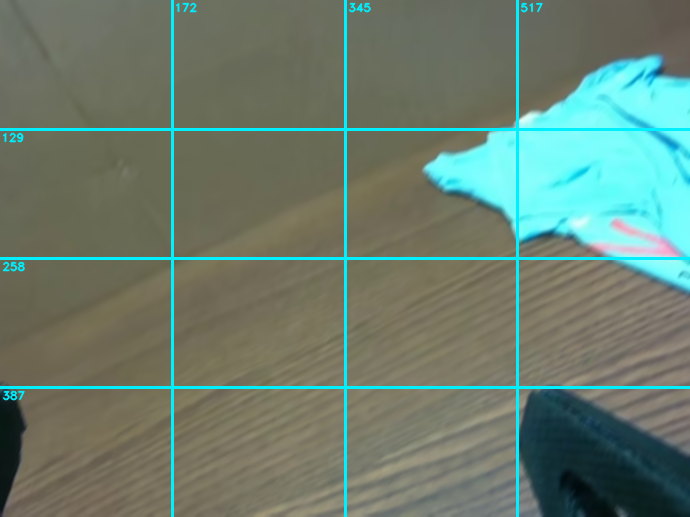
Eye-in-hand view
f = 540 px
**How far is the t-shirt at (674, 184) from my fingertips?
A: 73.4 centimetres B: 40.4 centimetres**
B: 40.4 centimetres

